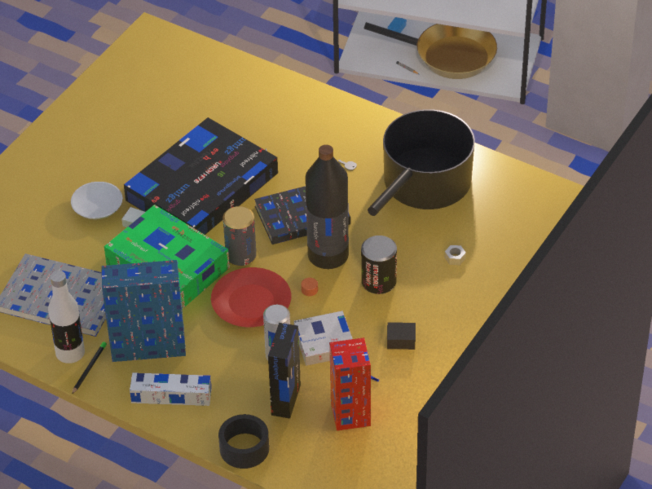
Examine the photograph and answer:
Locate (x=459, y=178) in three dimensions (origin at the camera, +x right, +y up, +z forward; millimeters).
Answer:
(289, 144, 4542)

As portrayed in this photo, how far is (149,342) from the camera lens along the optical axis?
426.3 centimetres

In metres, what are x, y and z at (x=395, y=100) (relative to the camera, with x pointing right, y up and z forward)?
(0.206, 0.424, 6.187)

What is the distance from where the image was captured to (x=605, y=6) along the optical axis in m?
5.66

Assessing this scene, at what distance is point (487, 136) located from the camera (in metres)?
6.08

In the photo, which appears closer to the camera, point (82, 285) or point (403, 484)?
point (403, 484)

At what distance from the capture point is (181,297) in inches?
171.90

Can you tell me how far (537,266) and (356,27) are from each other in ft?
8.73

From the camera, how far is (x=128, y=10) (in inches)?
255.49

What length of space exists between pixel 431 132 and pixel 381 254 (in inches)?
17.66

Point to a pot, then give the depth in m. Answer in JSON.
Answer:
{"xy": [426, 160], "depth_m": 4.681}

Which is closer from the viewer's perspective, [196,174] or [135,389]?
[135,389]

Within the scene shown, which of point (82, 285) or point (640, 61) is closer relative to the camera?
point (82, 285)

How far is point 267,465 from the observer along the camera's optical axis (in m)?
4.11

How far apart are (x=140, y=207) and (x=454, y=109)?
1.78 metres

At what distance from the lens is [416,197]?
4.56 m

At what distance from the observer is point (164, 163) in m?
4.62

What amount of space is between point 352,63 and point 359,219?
5.855 ft
